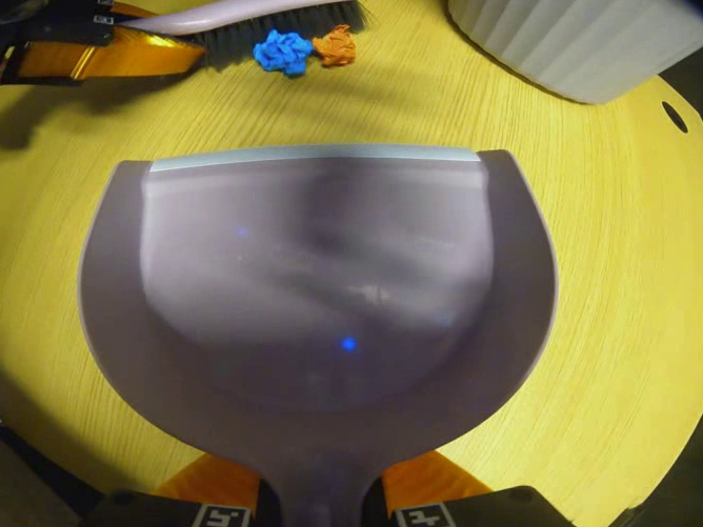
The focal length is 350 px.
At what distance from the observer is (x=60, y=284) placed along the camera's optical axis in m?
0.163

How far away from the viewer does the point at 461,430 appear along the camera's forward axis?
3.81 inches

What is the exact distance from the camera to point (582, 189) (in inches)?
7.64

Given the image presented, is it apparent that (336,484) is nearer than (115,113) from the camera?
Yes

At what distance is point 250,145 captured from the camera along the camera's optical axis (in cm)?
18.5

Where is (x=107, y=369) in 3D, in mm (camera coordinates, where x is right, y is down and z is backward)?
(-86, 43, -91)

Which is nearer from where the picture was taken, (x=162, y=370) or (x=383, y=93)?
(x=162, y=370)

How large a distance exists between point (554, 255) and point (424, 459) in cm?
9.9

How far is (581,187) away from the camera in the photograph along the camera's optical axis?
7.65 inches

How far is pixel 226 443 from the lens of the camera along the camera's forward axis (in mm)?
96

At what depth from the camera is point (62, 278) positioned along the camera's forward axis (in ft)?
0.538

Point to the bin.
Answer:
(565, 16)

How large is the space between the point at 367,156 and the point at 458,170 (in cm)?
4.7

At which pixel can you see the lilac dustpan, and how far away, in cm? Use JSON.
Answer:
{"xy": [319, 300], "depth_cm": 15.0}

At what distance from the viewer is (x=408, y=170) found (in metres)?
0.160

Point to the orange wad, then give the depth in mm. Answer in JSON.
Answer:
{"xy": [335, 45], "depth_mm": 192}

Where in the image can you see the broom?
[261,5]

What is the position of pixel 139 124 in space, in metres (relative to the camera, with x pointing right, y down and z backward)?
(-0.147, -0.115, -0.185)

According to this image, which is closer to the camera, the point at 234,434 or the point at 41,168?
the point at 234,434

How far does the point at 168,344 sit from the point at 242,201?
86 mm

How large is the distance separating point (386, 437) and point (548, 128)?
0.249m

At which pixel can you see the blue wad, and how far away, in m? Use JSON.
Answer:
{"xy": [281, 54], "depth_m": 0.189}
